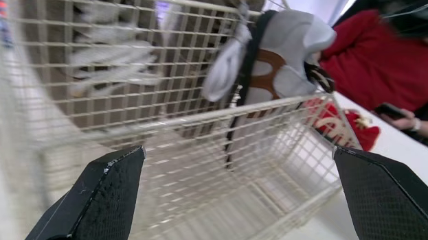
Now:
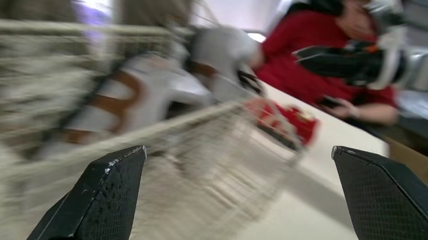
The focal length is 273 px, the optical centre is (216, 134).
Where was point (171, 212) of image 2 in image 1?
[213, 203]
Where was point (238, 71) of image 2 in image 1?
[306, 64]
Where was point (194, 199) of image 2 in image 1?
[238, 193]
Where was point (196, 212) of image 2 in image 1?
[238, 208]
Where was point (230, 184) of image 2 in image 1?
[277, 184]
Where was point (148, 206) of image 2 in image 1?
[191, 192]
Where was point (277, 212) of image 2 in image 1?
[324, 223]
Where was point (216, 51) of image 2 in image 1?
[289, 39]
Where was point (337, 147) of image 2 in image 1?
on the gripper
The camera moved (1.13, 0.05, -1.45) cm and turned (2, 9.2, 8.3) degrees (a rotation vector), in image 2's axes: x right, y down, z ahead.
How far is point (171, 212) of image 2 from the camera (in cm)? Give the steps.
In image 1: (213, 203)
Lens distortion: small
Without the rotation = (213, 203) rotated by (-2, -9.2, -8.3) degrees = (180, 217)
Parallax in x = 180 - 171 = 9 px, too small to triangulate
Depth ≈ 28.5 cm
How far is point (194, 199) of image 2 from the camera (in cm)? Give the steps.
In image 1: (238, 193)
Lens distortion: small
Without the rotation = (238, 193) rotated by (-2, -9.2, -8.3) degrees = (203, 202)
Parallax in x = 203 - 194 = 9 px, too small to triangulate
Depth ≈ 31.1 cm
